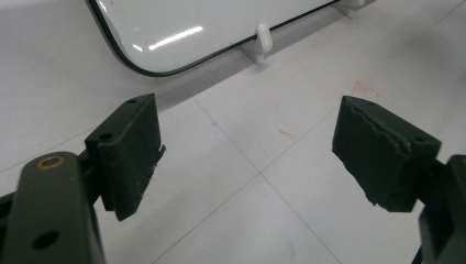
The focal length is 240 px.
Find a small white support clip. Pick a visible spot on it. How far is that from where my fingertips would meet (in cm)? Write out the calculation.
Where the fingertips would meet: pixel (243, 121), depth ≈ 10.8 cm
Small white support clip: pixel (257, 46), depth ≈ 20.8 cm
Forward = object depth − fingertip depth = 20.8 − 10.8 = 10.0 cm
Right of the fingertips ≈ 1.7 cm
Down from the fingertips ≈ -7.0 cm
Straight-line distance = √(forward² + right² + down²) = √(10.0² + 1.7² + (-7.0)²) = 12.3 cm
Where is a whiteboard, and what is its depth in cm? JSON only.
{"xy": [167, 34], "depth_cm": 15.5}
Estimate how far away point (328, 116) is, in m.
0.209
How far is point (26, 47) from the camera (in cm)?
18.1
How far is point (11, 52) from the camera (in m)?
0.176
